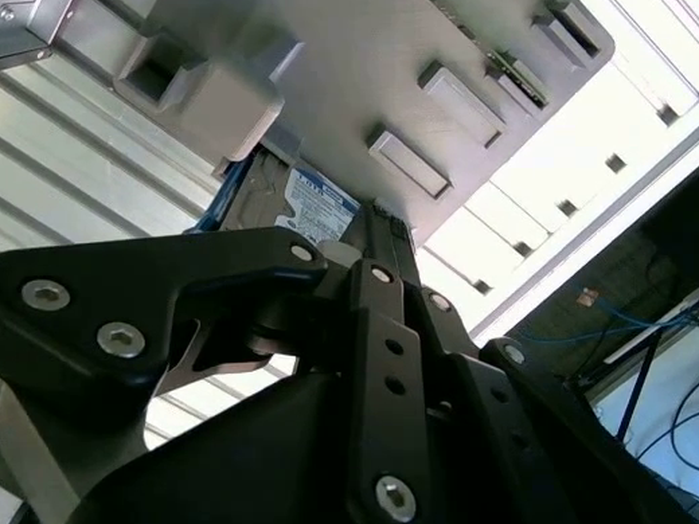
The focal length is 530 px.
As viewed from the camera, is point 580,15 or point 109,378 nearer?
point 109,378

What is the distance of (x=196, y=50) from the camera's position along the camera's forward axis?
1.000 feet

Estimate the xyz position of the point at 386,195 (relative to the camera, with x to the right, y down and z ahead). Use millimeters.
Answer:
(24, -43, 344)

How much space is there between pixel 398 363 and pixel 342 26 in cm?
25.5

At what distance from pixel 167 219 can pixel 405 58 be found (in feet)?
0.614

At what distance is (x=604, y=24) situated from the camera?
1.006ft

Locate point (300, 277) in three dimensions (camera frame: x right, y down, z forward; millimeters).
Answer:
(-10, 3, 112)

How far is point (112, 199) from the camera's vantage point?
1.159 ft

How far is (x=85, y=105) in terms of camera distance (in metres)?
0.324

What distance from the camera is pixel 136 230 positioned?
364mm

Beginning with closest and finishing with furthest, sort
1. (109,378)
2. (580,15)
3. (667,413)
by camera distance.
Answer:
(109,378), (580,15), (667,413)

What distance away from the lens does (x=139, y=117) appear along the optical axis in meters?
0.328

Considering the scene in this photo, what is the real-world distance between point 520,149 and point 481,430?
28.9 centimetres

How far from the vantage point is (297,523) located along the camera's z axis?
2.49 inches

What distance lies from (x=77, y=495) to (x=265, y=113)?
5.72 inches

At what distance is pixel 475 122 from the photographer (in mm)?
318

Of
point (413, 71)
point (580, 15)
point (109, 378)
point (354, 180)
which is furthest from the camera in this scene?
point (354, 180)

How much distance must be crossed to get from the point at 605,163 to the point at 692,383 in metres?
1.218

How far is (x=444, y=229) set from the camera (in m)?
0.366

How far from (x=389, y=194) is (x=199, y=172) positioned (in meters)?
0.124

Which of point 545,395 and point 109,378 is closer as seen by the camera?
point 109,378

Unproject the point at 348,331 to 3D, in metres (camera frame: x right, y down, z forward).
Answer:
(0.000, 0.013, 0.101)

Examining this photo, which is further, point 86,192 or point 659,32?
point 86,192
